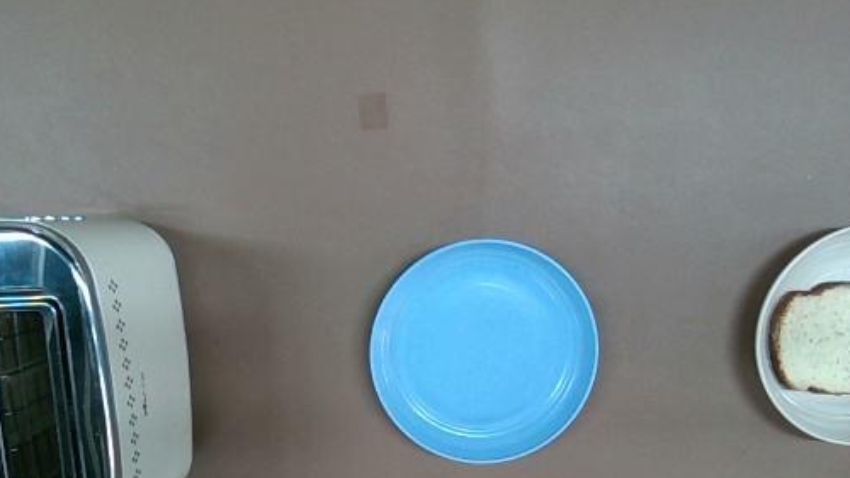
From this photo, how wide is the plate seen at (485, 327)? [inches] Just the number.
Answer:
7.8
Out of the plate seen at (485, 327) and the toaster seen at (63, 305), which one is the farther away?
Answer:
plate
